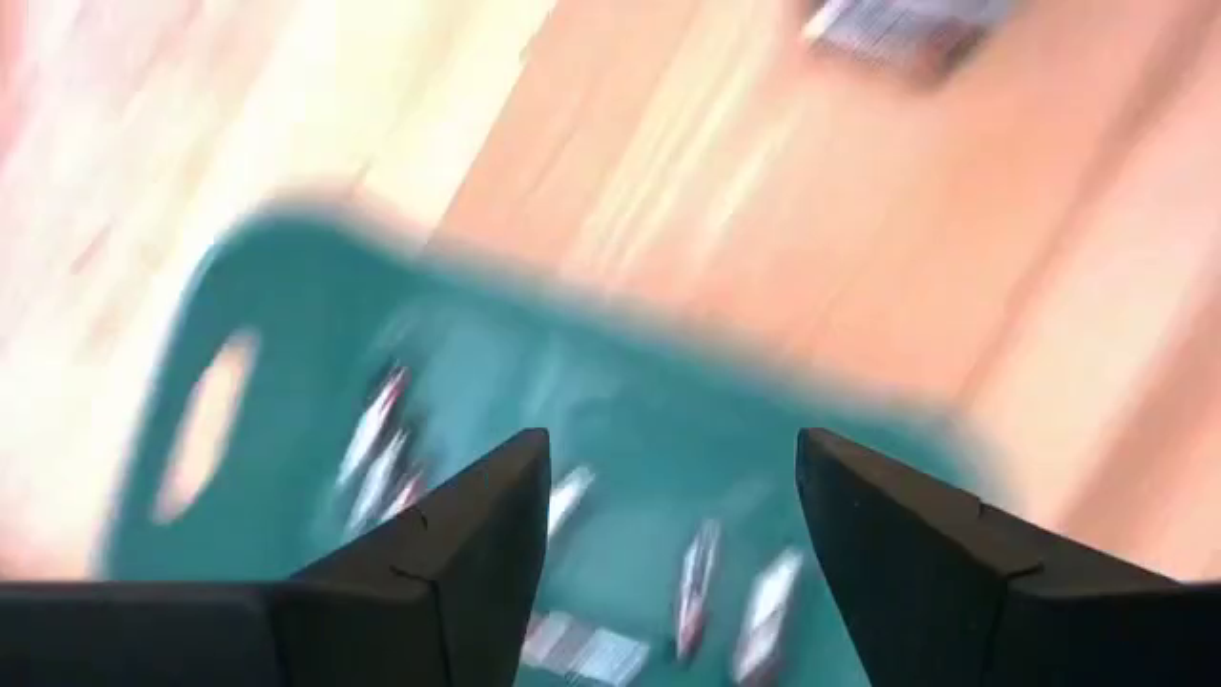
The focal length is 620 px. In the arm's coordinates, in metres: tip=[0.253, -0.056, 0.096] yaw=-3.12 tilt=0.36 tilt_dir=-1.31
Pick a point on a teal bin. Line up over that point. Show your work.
Teal bin: pixel (662, 411)
Going straight down, the gripper lands at: (673, 405)
Gap right in the image: about -0.003 m
Gap up in the image: about -0.002 m
Image right, in the arm's axes = (cos(yaw), sin(yaw)) = (cos(-3.12), sin(-3.12)) = (-1.000, -0.022)
Image up, in the arm's axes = (-sin(yaw), cos(yaw)) = (0.022, -1.000)
Move = gap right * image right + gap up * image up = -0.003 * (-1.000, -0.022) + (-0.002) * (0.022, -1.000) = (0.003, 0.002) m
New position = tip + move = (0.253, -0.056) + (0.003, 0.002) = (0.256, -0.054) m
Length of the move = sqrt(0.003^2 + 0.002^2) = 0.004 m
Lined up already (within 0.02 m)? 0.004 < 0.02, so yes
